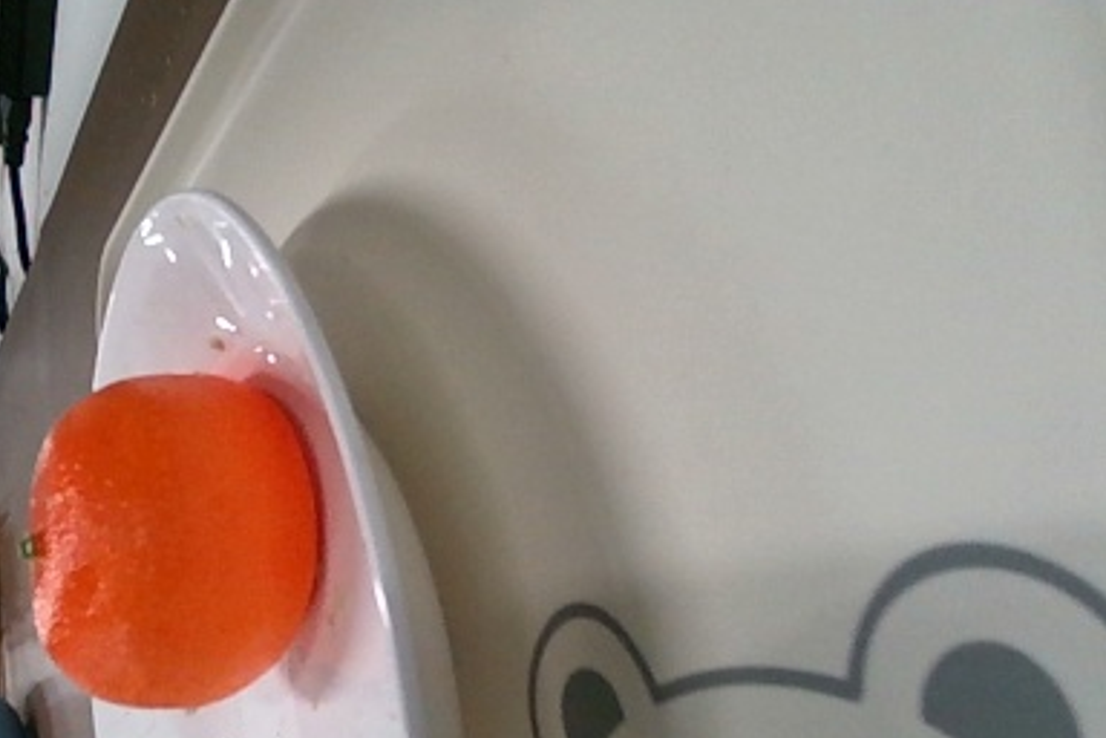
the orange at (177, 528)_width: 5.8cm
the orange at (177, 528) camera range: 21.7cm
